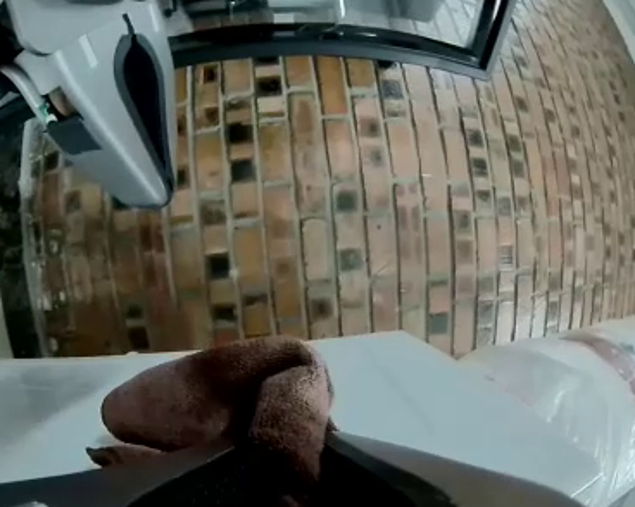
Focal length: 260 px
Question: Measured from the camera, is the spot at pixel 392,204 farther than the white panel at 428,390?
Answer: yes

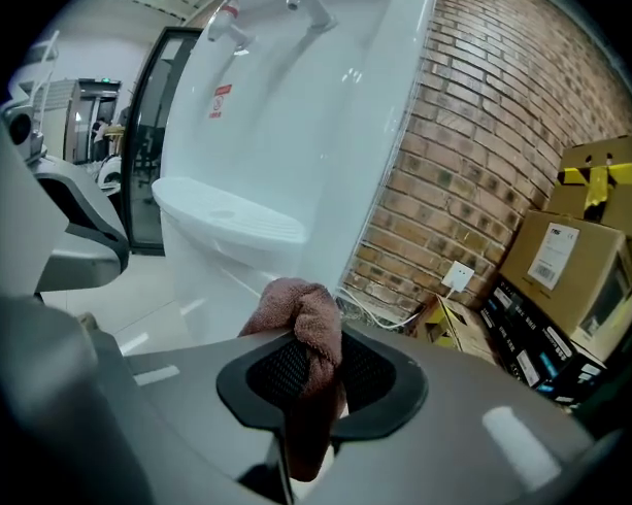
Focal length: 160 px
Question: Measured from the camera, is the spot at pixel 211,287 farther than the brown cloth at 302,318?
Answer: yes

